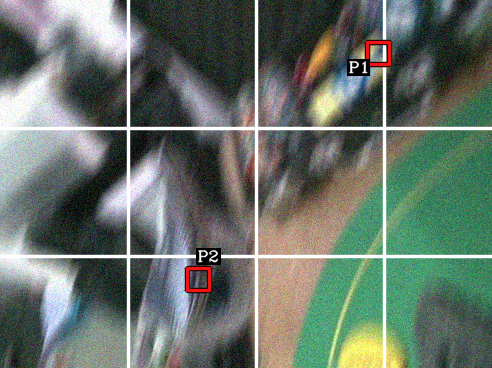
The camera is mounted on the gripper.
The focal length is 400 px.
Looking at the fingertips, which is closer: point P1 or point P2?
point P2
